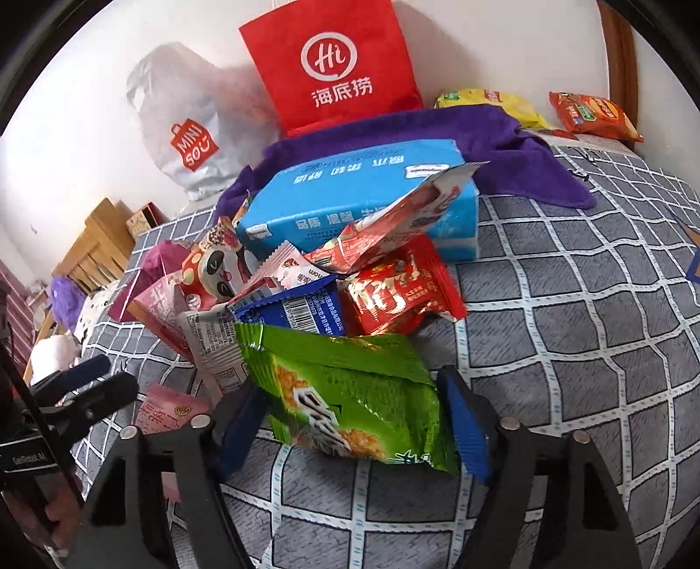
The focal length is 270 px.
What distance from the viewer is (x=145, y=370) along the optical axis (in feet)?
0.584

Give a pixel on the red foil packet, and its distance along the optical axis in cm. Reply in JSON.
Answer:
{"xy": [403, 293], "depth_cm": 12.8}

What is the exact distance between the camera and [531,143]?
0.589 ft

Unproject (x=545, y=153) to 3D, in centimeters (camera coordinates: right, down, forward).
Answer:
(16.2, -12.3, 16.3)

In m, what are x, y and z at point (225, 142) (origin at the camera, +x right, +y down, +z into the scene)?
(-0.217, -0.259, 0.356)

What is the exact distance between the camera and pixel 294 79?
0.307 metres

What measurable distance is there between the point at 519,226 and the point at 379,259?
12.1 cm

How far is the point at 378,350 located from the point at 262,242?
0.116m

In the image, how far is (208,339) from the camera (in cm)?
12.7

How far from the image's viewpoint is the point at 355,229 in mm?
132

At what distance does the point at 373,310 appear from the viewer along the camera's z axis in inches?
5.10

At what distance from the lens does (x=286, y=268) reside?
0.159 meters

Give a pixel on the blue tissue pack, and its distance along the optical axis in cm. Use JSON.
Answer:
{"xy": [359, 197], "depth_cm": 14.4}

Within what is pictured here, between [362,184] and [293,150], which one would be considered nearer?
[362,184]

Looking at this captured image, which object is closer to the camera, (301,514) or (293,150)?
(301,514)

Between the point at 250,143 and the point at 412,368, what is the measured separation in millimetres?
450

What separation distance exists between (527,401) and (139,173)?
37.76 inches

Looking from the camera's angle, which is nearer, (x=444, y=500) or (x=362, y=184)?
(x=444, y=500)

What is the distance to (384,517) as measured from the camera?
0.084m
